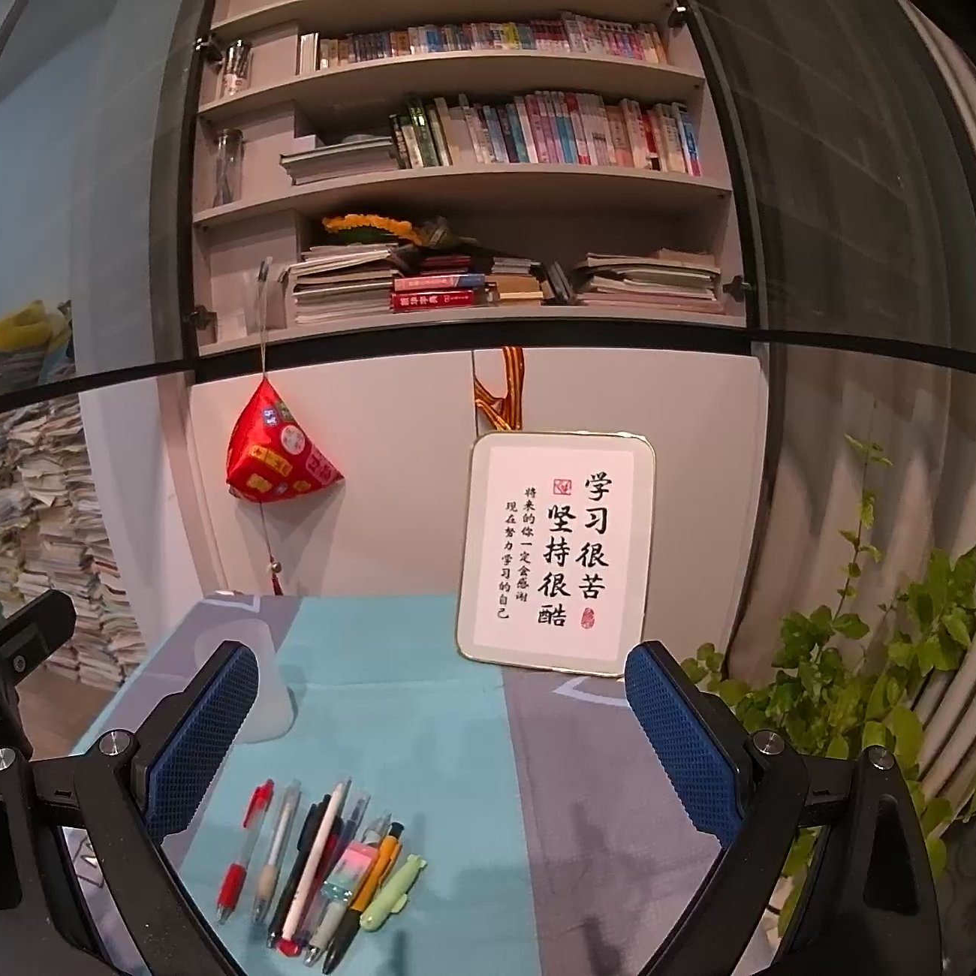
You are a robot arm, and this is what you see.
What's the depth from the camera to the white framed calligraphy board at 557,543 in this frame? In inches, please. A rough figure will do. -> 18 inches
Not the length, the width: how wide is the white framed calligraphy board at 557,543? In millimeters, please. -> 190 millimeters
